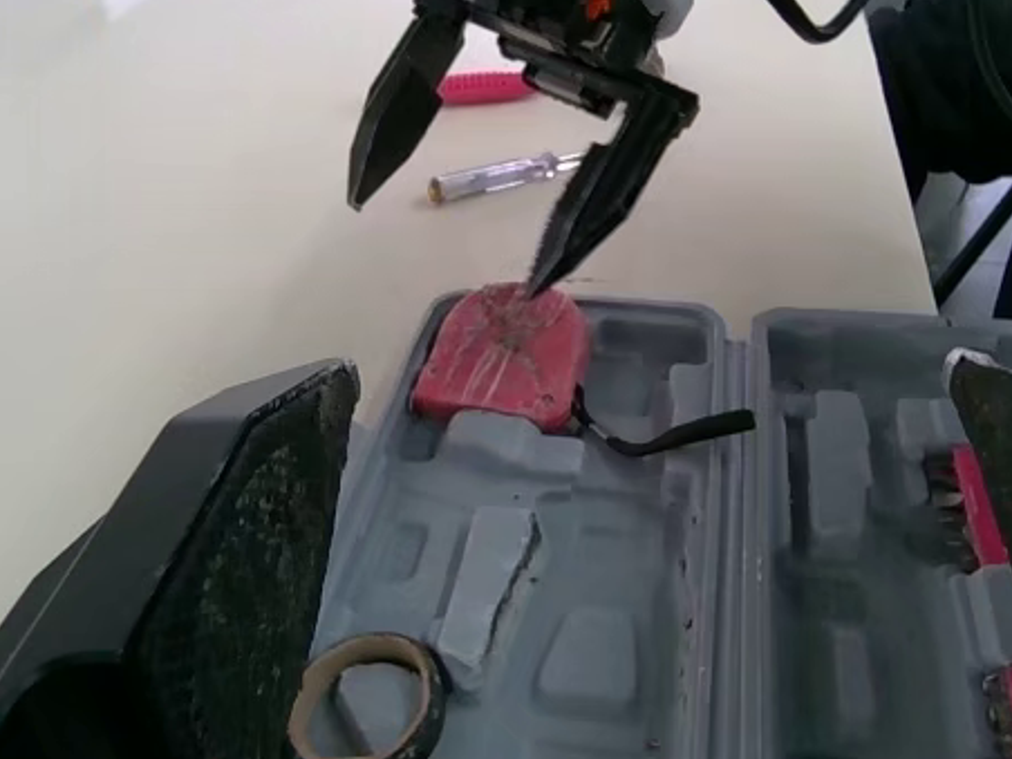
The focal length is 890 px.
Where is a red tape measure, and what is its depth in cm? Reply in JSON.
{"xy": [504, 359], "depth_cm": 32.5}
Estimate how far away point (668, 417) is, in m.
0.31
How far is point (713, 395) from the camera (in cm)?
30.5
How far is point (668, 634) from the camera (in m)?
0.24
